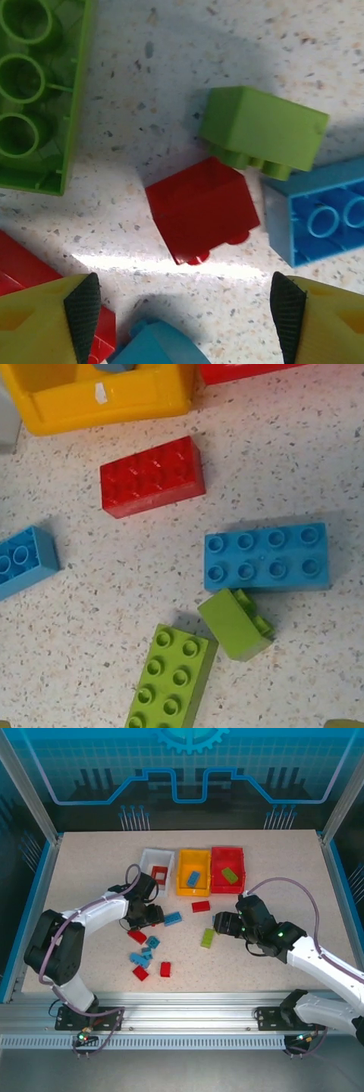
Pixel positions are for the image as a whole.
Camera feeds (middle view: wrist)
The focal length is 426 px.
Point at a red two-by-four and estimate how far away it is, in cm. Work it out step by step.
Pixel: (152, 475)
Opposite edges: (101, 492), (202, 463)
Size in pixels = sqrt((202 - 101)^2 + (492 - 463)^2) = 105 px
Actual size ≈ 6.5 cm
Distance from the camera = focal length * actual size / size in pixels = 426 * 6.5 / 105 = 26.4 cm
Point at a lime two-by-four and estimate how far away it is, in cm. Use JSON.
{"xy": [171, 688], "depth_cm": 22.7}
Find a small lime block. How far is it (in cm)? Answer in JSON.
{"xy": [236, 623], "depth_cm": 20.7}
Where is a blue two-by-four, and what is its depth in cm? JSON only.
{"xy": [267, 558], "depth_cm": 22.0}
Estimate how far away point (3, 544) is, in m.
0.295
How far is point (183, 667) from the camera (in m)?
0.226
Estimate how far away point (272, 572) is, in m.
0.217
